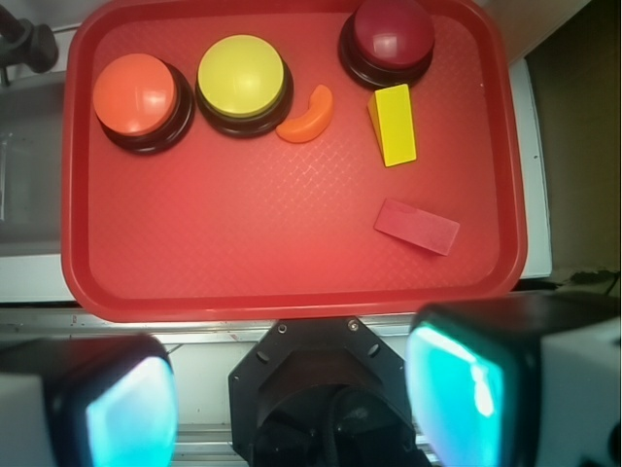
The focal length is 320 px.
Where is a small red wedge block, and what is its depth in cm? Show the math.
Pixel: (416, 226)
Endpoints: (379, 212), (454, 241)
Span in pixels = √((454 - 379)² + (241 - 212)²) = 80 px
True span ≈ 7.2 cm
Distance from the camera = focal length × true span / span in pixels = 320 × 7.2 / 80 = 28.8 cm
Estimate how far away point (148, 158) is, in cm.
30.8
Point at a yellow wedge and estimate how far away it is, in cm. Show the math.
Pixel: (394, 124)
Endpoints: (386, 87), (402, 163)
Span in pixels = √((402 - 386)² + (163 - 87)²) = 78 px
True span ≈ 7.1 cm
Distance from the camera = focal length × true span / span in pixels = 320 × 7.1 / 78 = 29.1 cm
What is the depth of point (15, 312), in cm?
31.8
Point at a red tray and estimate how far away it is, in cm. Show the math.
Pixel: (242, 253)
Endpoints: (63, 161), (519, 161)
Span in pixels = 519 - 63 = 456 px
True span ≈ 43.5 cm
Distance from the camera = focal length × true span / span in pixels = 320 × 43.5 / 456 = 30.5 cm
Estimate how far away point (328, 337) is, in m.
0.288
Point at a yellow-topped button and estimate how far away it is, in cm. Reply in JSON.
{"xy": [242, 81], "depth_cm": 27.6}
